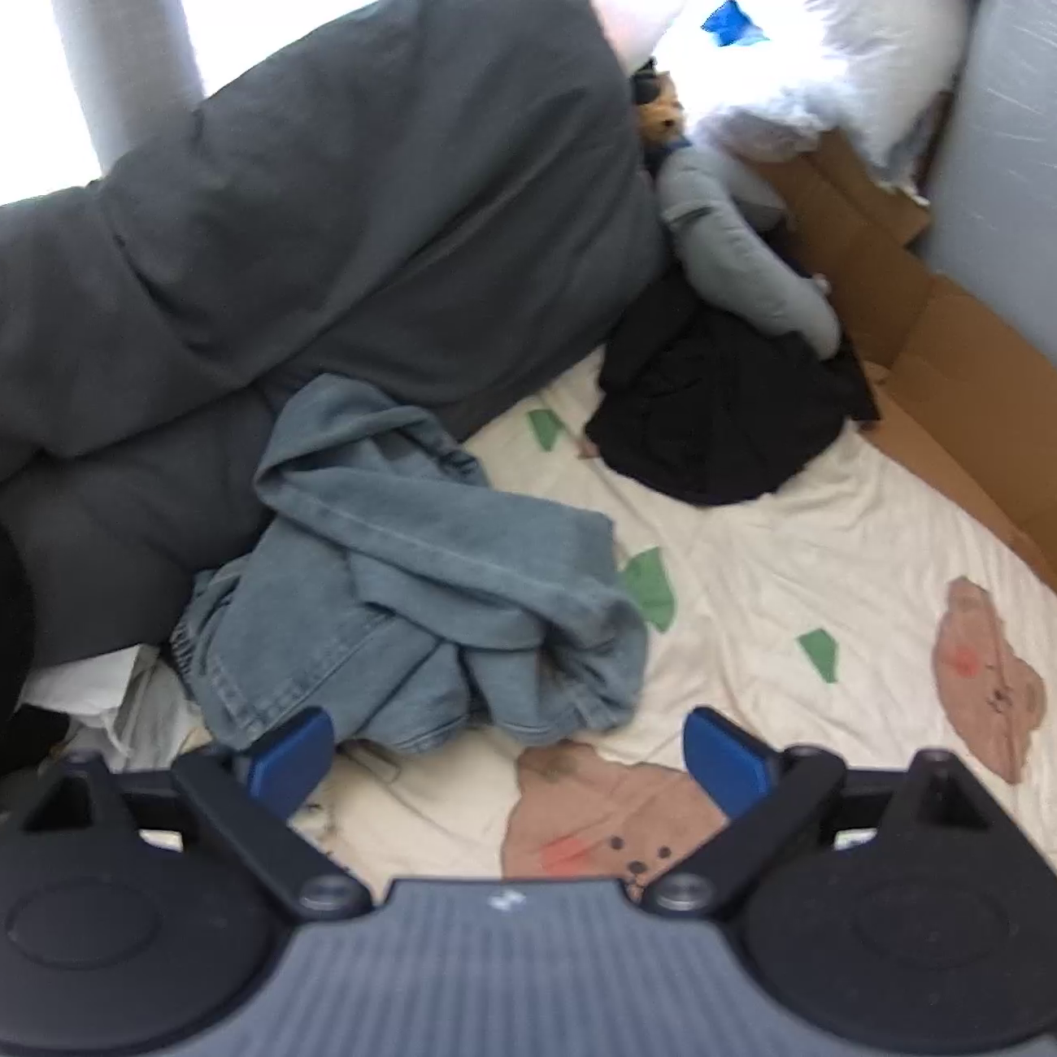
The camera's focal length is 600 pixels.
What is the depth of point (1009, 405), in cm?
55.8
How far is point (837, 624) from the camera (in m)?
0.53
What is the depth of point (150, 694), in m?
0.46
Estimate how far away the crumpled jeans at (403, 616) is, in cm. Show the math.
Physical size ~ 32.7 cm
Opposite edges: (256, 544), (624, 725)
Apparent size = sqrt((624 - 256)**2 + (725 - 544)**2) = 410 px
Depth = focal length * physical size / apparent size = 600 * 32.7 / 410 = 47.9 cm
